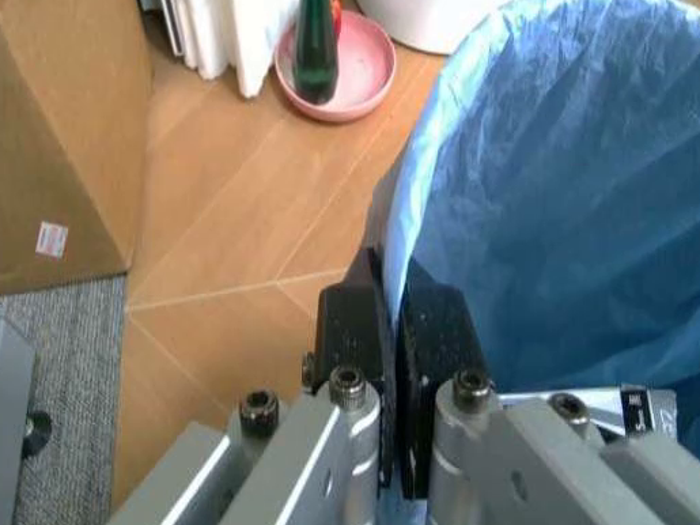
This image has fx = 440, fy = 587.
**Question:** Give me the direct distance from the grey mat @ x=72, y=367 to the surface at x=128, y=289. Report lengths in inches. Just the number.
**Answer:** 3.8

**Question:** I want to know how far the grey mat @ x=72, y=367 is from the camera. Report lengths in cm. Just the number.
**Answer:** 52.9

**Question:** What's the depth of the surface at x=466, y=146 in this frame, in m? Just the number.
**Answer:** 0.184

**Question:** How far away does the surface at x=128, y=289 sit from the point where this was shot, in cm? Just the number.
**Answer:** 57.8

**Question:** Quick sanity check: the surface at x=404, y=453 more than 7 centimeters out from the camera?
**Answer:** yes

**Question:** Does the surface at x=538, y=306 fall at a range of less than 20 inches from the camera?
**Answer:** yes

